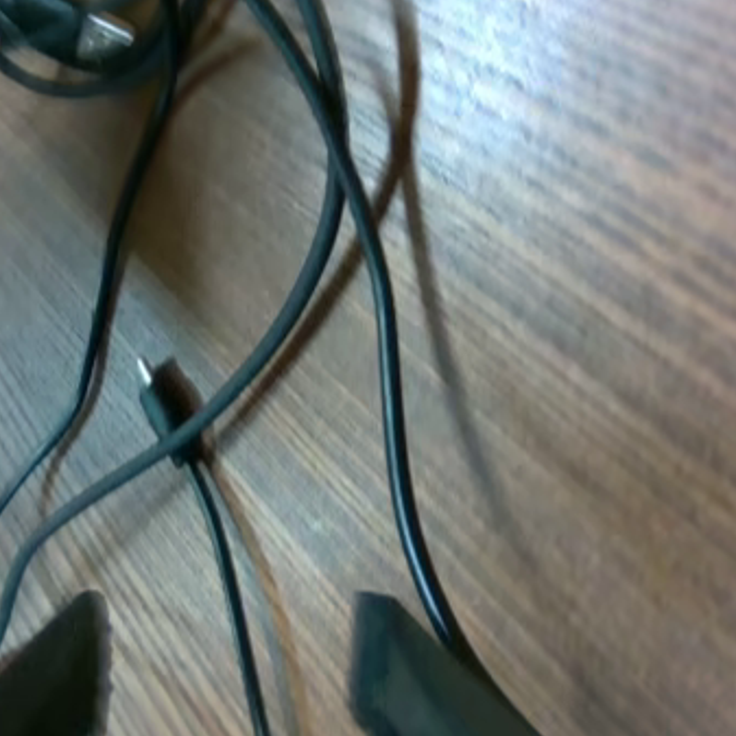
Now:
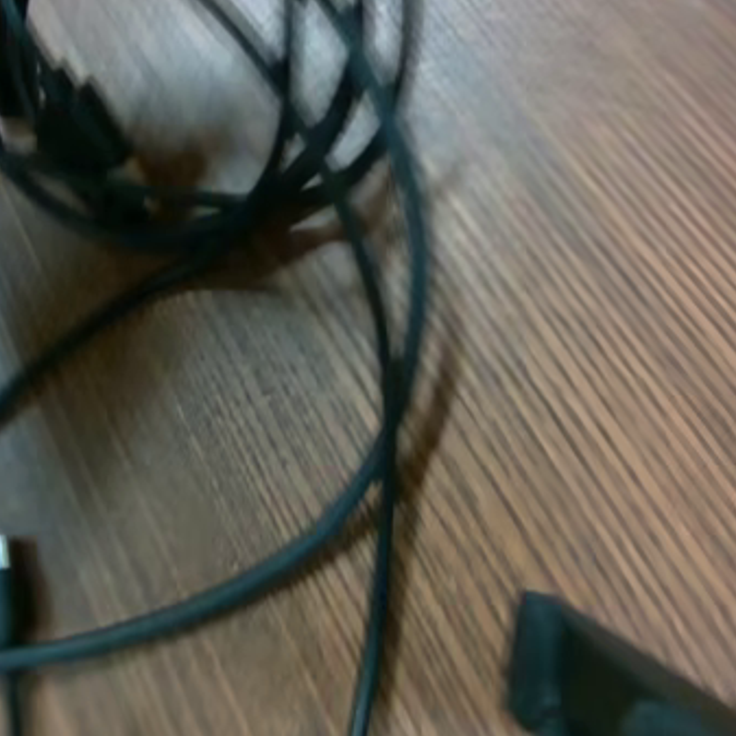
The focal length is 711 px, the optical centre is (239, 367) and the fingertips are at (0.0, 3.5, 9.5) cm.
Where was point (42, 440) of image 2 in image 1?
[145, 276]
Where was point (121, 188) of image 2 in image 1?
[100, 42]
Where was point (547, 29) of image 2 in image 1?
out of view
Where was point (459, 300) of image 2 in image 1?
out of view
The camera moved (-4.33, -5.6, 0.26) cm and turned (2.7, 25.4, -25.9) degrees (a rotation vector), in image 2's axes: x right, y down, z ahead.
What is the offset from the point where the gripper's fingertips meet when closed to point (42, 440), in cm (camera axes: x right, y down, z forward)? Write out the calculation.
In image 1: (145, 276)
Lens distortion: small
Corrected for the turn = (145, 276) rotated by (-2.7, -25.4, 25.9) degrees = (-152, 183)
Parallax in y = 183 − 440 = -257 px
Pixels from centre = 183 − 367 = -184 px
Depth = (focal length × move down − pixels from centre × move ahead) ÷ parallax = (711 × (-5.6) − (-184) × 0.26) ÷ (-257) = (-3981.6 − (-47.84)) ÷ (-257) = -3933.76 ÷ (-257) = 15.3 cm
Right of the camera = (x − centre x) × depth ÷ focal length = (42 − 239) × 15.3 ÷ 711 = -4.2 cm
Down from the camera = (y − centre y) × depth ÷ focal length = (440 − 367) × 15.3 ÷ 711 = 1.6 cm
Offset = (right, down, depth) − fingertips = (-4.2, 1.6, 15.3) − (0.0, 3.5, 9.5) = (-4.2, -1.9, 5.8) cm
Is that point where the fingertips would close? no
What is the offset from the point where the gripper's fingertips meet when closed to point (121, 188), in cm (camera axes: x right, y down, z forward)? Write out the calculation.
In image 1: (100, 42)
Lens distortion: small
Corrected for the turn = (100, 42) rotated by (-2.7, -25.4, 25.9) degrees = (-76, -72)
Parallax in y = -72 − 188 = -260 px
Pixels from centre = -72 − 367 = -439 px
Depth = (focal length × move down − pixels from centre × move ahead) ÷ parallax = (711 × (-5.6) − (-439) × 0.26) ÷ (-260) = (-3981.6 − (-114.14)) ÷ (-260) = -3867.46 ÷ (-260) = 14.9 cm
Right of the camera = (x − centre x) × depth ÷ focal length = (121 − 239) × 14.9 ÷ 711 = -2.5 cm
Down from the camera = (y − centre y) × depth ÷ focal length = (188 − 367) × 14.9 ÷ 711 = -3.8 cm
Offset = (right, down, depth) − fingertips = (-2.5, -3.8, 14.9) − (0.0, 3.5, 9.5) = (-2.5, -7.3, 5.4) cm
Is that point where the fingertips would close? no
